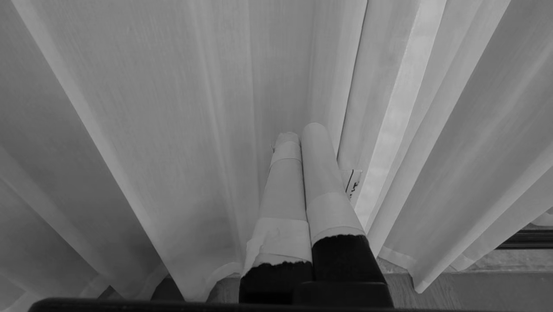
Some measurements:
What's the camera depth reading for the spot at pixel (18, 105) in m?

Relative to the camera, the spot at pixel (18, 105) sits at a depth of 0.411 m.

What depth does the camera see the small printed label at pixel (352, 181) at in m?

The small printed label at pixel (352, 181) has a depth from the camera of 0.466 m.

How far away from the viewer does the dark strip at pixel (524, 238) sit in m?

Looking through the camera, the dark strip at pixel (524, 238) is about 0.959 m away.

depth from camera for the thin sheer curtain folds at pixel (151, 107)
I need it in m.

Seen from the camera, the thin sheer curtain folds at pixel (151, 107) lie at a depth of 0.439 m.

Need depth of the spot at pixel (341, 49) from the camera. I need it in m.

The spot at pixel (341, 49) sits 0.324 m from the camera.

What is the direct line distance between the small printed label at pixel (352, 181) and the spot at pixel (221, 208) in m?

Going straight from the small printed label at pixel (352, 181) to the spot at pixel (221, 208) covers 0.364 m.

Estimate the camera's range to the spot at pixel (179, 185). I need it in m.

The picture puts the spot at pixel (179, 185) at a depth of 0.581 m.

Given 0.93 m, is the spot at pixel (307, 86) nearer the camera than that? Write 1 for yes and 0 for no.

1

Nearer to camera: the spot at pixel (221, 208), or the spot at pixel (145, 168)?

Of the spot at pixel (221, 208) and the spot at pixel (145, 168), the one in front from the camera's view is the spot at pixel (145, 168).

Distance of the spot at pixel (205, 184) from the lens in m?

Measured from the camera, the spot at pixel (205, 184) is 0.613 m away.

